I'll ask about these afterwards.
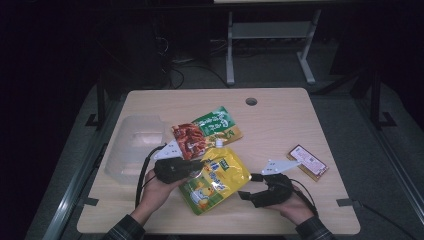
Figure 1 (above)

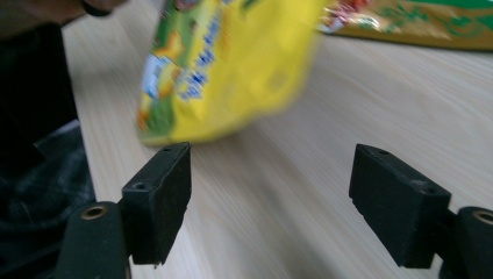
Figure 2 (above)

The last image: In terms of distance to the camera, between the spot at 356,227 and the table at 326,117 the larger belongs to the table at 326,117.
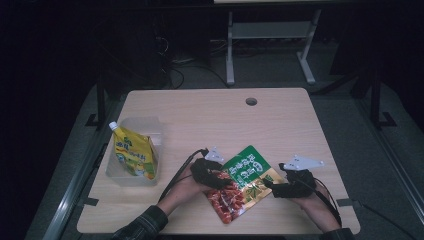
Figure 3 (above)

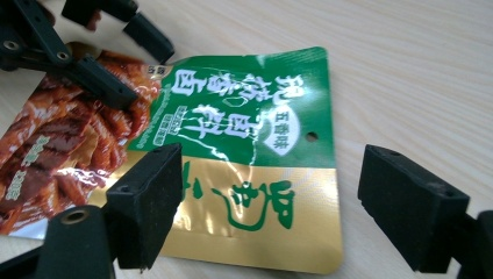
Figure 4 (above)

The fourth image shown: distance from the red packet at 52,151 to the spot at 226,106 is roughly one hundred nineteen millimetres
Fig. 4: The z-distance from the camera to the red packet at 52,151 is one hundred sixty-five millimetres.
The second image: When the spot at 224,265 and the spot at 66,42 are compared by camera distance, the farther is the spot at 66,42.
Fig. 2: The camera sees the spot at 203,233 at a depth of one hundred seventy millimetres.
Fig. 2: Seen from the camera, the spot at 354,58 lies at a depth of two hundred twenty-eight millimetres.
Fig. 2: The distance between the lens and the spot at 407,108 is one hundred eighty-six millimetres.
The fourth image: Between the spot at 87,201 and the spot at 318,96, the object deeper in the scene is the spot at 318,96.
